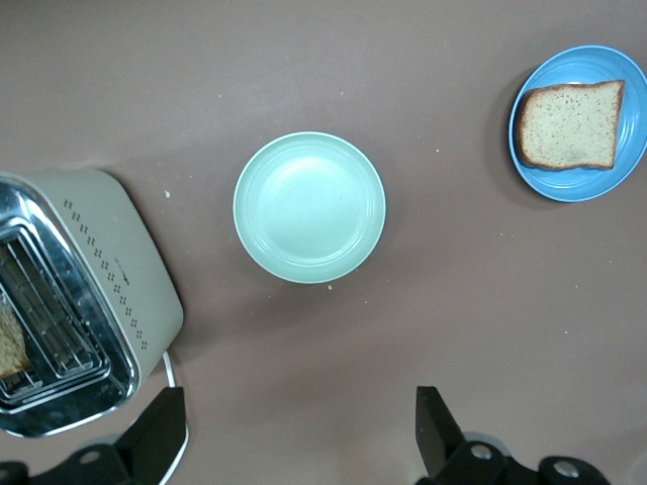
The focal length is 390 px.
Question: I'm curious how wide the smooth mint-green plate at pixel (308, 196) is.
Answer: 20 centimetres

Question: Looking at this photo, what's the depth of the smooth mint-green plate at pixel (308, 196)?
Answer: 53 centimetres

Question: Estimate the distance between the camera and the blue plate at pixel (587, 65).
Answer: 50 centimetres

